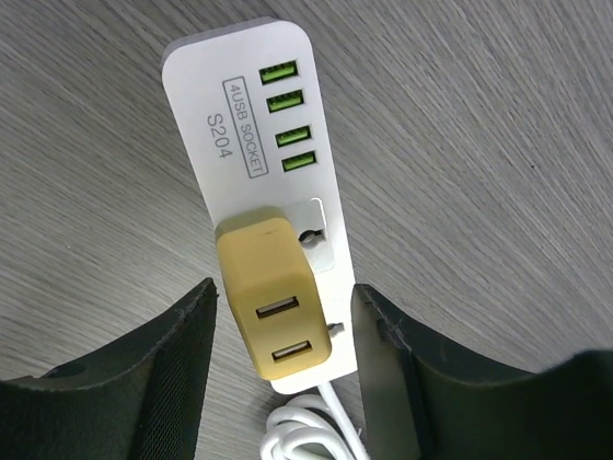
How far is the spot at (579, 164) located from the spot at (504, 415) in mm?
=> 226
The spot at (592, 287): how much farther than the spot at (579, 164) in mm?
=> 48
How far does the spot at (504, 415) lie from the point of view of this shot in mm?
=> 49
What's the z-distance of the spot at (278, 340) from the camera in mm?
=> 128
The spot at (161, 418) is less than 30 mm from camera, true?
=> No.
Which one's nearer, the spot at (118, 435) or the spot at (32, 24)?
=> spot at (118, 435)
